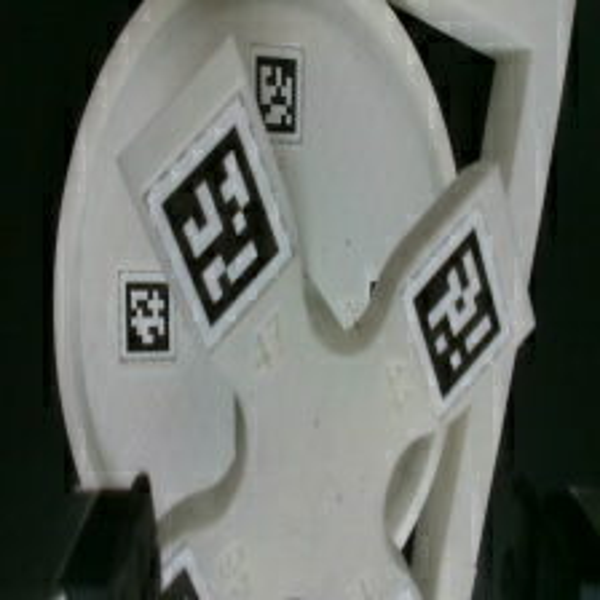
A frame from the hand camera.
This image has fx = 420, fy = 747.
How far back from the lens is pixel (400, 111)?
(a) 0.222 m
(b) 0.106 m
a
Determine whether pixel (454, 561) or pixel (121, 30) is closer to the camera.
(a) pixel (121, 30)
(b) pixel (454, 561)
a
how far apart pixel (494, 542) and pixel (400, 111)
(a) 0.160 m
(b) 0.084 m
a
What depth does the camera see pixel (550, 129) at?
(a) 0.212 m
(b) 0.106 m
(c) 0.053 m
a
